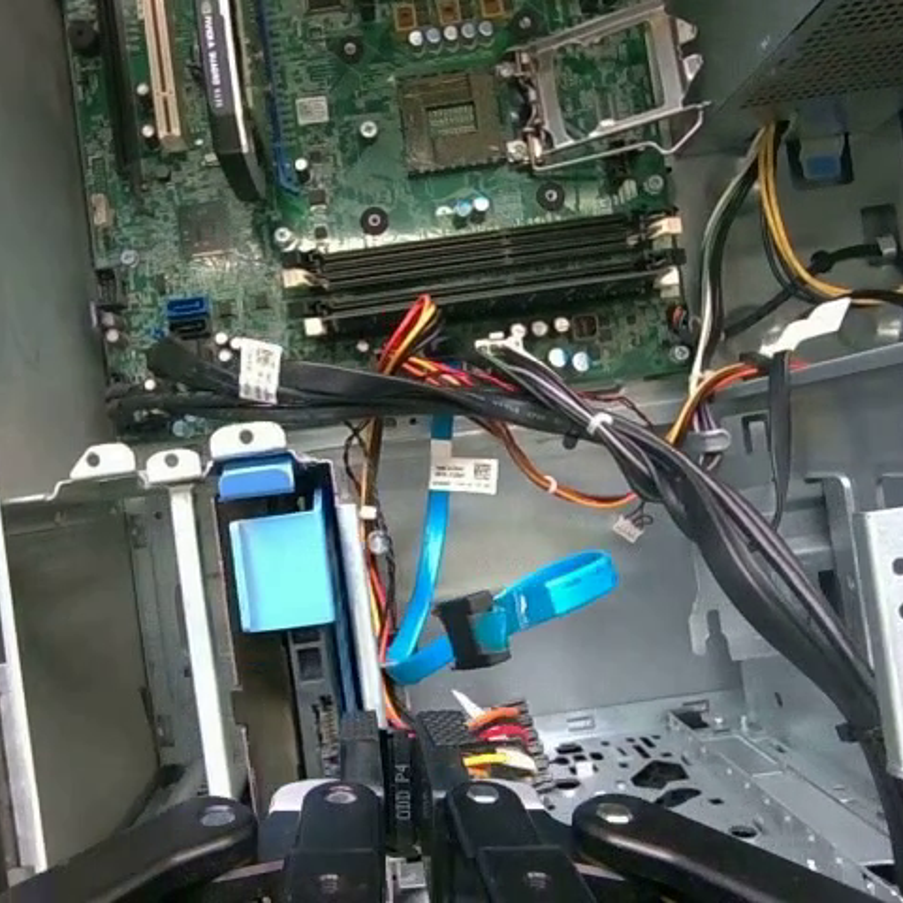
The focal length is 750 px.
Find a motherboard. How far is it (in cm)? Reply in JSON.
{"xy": [307, 164], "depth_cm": 31.5}
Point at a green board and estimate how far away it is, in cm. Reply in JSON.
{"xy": [174, 234], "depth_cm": 31.6}
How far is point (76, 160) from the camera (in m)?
0.316
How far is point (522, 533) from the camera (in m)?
0.327
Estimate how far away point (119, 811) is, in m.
0.258
